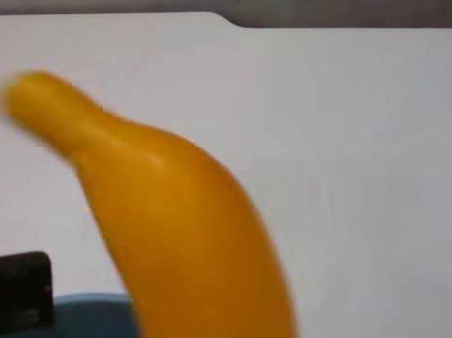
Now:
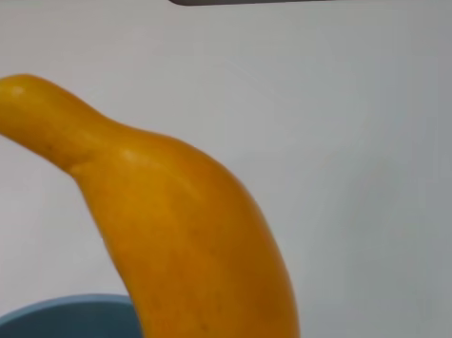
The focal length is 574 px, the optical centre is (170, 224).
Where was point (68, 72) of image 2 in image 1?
[129, 93]
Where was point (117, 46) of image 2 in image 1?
[179, 68]
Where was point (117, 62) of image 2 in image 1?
[179, 84]
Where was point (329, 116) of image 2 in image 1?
[402, 149]
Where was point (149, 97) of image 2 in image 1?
[213, 121]
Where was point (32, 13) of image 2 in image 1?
[93, 32]
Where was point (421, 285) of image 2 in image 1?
out of view
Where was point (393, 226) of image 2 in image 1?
out of view
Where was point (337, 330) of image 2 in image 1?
out of view
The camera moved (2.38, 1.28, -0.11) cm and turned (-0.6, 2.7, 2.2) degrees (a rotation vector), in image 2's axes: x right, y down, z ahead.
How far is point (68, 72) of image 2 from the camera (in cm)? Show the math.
Match in image 1: (129, 93)
Lens distortion: small
Corrected for the turn = (129, 93) rotated by (0.6, -2.7, -2.2) degrees = (96, 88)
Shift in x = 96 − 68 = 28 px
Pixels from centre = 96 − 170 = -74 px
Depth = (focal length × move right − pixels from centre × move ahead) ÷ shift = (574 × 2.38 − (-74) × (-0.11)) ÷ 28 = (1366.12 − 8.14) ÷ 28 = 1357.98 ÷ 28 = 48.5 cm
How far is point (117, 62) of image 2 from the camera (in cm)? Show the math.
Match in image 1: (179, 84)
Lens distortion: small
Corrected for the turn = (179, 84) rotated by (0.6, -2.7, -2.2) degrees = (146, 78)
Shift in x = 146 − 117 = 29 px
Pixels from centre = 146 − 170 = -24 px
Depth = (focal length × move right − pixels from centre × move ahead) ÷ shift = (574 × 2.38 − (-24) × (-0.11)) ÷ 29 = (1366.12 − 2.64) ÷ 29 = 1363.48 ÷ 29 = 47.0 cm
